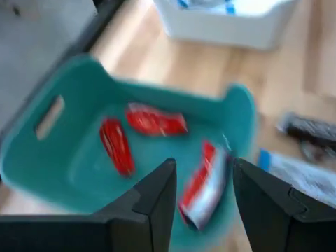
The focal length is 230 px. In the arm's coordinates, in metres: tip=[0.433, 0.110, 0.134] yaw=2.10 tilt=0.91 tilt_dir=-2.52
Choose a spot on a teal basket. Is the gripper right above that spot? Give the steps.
Teal basket: pixel (42, 151)
Going straight down, the gripper lands at: (211, 214)
Offset right in the image ≈ -0.165 m
Offset up in the image ≈ 0.058 m
Image right, in the arm's axes = (cos(yaw), sin(yaw)) = (cos(2.10), sin(2.10)) = (-0.505, 0.863)
Image up, in the arm's axes = (-sin(yaw), cos(yaw)) = (-0.863, -0.505)
Move = offset right * image right + offset up * image up = -0.165 * (-0.505, 0.863) + 0.058 * (-0.863, -0.505) = (0.033, -0.172) m
Goal = tip + move = (0.433, 0.110) + (0.033, -0.172) = (0.466, -0.062) m
Distance to move = sqrt(0.033^2 + (-0.172)^2) = 0.175 m
Lined up (within 0.02 m)? 0.175 >= 0.02, so no
